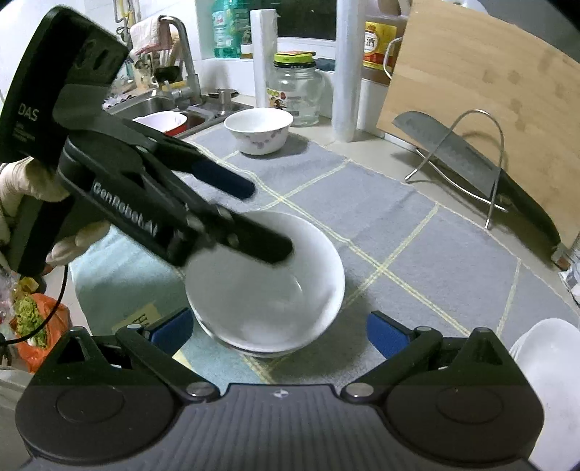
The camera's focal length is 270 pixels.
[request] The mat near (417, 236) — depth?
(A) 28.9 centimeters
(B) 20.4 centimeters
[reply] A
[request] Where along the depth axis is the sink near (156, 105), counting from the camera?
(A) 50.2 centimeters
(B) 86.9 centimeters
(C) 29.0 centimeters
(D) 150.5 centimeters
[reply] B
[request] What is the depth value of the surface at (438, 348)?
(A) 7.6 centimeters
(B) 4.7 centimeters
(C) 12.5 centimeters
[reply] A
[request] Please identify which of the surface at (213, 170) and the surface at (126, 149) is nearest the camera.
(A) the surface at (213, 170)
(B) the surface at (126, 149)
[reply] B
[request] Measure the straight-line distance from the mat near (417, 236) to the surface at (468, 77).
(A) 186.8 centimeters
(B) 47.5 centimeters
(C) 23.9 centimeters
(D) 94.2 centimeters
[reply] C
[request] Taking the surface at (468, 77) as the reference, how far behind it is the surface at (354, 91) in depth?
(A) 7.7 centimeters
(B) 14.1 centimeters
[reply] B
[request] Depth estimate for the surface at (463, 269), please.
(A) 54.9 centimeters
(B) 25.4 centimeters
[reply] B
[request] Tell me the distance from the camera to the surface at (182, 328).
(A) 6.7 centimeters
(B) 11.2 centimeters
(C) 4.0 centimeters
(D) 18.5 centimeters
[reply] B
